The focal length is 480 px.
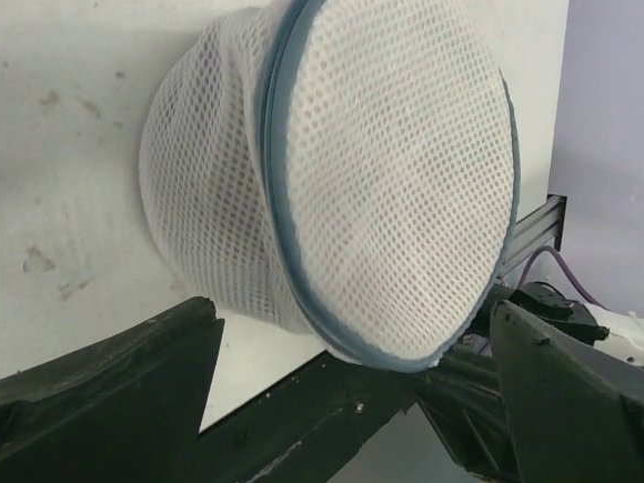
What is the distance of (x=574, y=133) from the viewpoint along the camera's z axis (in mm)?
667

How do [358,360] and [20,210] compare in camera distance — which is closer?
[358,360]

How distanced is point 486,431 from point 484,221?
10.1 centimetres

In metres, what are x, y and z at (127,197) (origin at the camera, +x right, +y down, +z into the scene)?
(-0.098, -0.022, 0.255)

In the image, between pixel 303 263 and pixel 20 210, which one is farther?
pixel 20 210

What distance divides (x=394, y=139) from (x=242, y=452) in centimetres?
27.1

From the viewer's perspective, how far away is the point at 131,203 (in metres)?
0.257

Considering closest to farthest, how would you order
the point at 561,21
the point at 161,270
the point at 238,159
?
the point at 238,159 < the point at 161,270 < the point at 561,21

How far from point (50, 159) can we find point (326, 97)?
0.463 feet

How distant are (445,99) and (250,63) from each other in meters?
0.084

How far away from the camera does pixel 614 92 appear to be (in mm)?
614

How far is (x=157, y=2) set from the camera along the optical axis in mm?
243

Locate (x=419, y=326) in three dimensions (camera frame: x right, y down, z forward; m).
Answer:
(0.042, 0.037, 0.203)

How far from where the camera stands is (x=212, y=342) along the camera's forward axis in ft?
0.475

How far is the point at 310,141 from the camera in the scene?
158mm

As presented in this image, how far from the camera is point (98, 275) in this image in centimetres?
25.4

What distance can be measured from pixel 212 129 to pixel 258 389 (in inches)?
8.83

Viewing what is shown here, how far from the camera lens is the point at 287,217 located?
0.159 metres

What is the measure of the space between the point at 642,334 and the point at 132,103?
45.8 cm

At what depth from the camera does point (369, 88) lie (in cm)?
17.1

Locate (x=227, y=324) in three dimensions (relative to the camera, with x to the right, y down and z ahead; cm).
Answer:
(-6.1, 5.4, 31.9)

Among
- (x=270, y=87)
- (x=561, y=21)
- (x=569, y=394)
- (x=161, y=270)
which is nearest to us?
(x=569, y=394)
